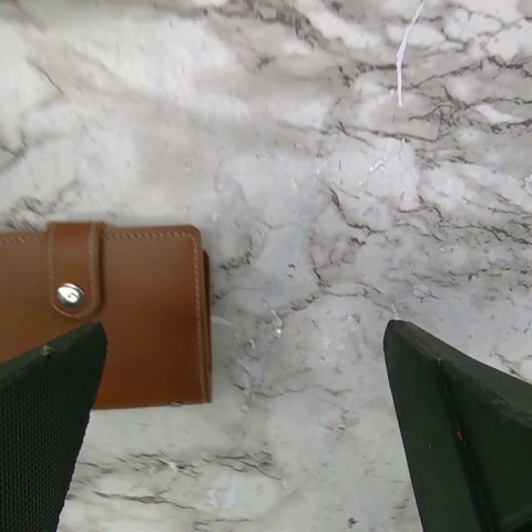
Q: The wallet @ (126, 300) is on the left or the right of the end effector?
A: Left
Q: Still short of the wallet after the jaws advance 5.3cm straight ahead? Reply YES or NO.
A: NO
